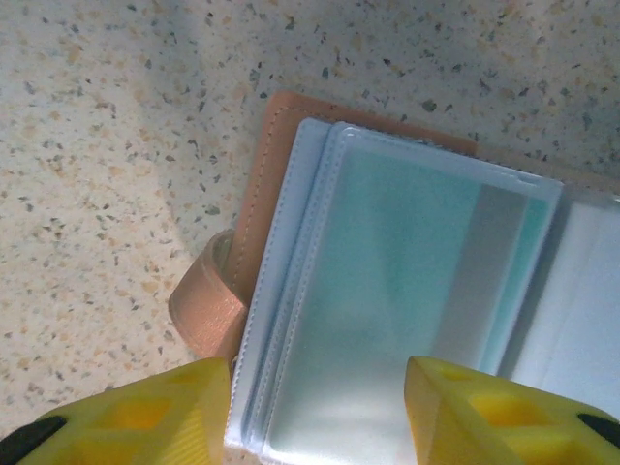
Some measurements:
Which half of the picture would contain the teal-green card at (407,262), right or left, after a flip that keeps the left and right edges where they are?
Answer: right
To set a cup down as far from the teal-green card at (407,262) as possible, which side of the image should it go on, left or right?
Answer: left
